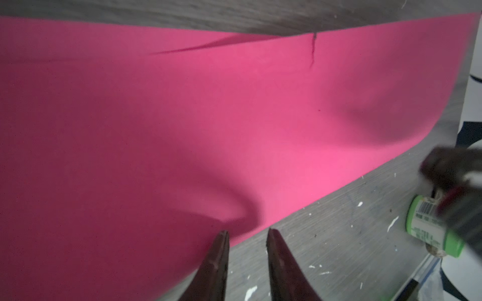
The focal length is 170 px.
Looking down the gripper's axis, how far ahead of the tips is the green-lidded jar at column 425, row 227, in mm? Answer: roughly 106 mm
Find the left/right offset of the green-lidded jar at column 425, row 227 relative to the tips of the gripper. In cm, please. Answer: 26.4 cm right
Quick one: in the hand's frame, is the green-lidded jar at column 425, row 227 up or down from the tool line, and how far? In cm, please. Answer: 12.4 cm down
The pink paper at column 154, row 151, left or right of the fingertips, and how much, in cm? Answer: 3.8 cm left
